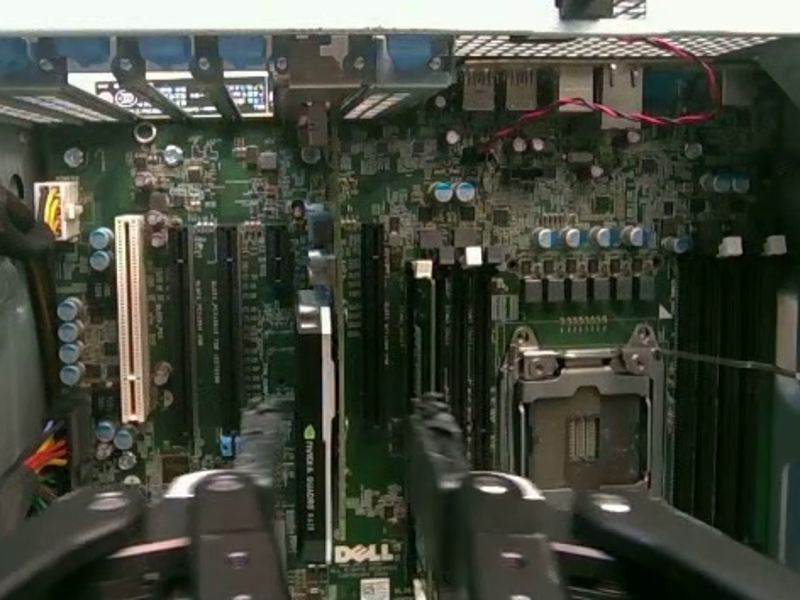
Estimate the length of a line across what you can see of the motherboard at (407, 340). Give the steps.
True size ~ 27.4 cm
Opposite edges: (72, 393), (683, 298)
Apparent size = sqrt((683 - 72)**2 + (393 - 298)**2) = 618 px
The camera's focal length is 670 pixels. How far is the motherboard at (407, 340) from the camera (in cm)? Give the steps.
Distance = focal length * true size / apparent size = 670 * 27.4 / 618 = 29.7 cm
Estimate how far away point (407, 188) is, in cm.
29.0
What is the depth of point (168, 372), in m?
0.285
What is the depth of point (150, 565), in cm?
8.9
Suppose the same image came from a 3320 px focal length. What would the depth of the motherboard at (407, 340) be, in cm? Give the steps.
Distance = focal length * true size / apparent size = 3320 * 27.4 / 618 = 147.2 cm
